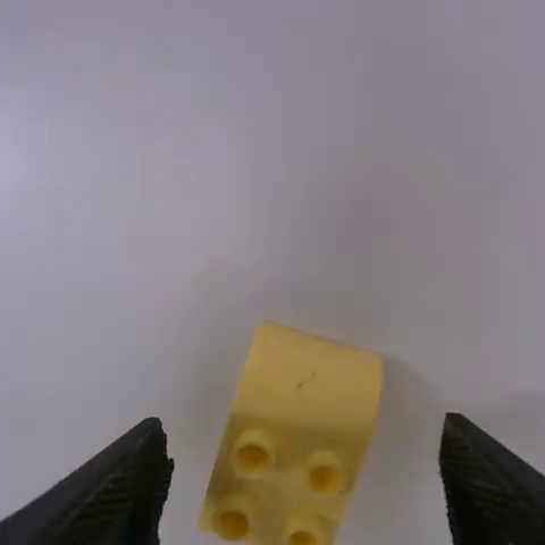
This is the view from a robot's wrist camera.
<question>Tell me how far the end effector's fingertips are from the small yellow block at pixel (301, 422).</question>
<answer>0.006 m</answer>
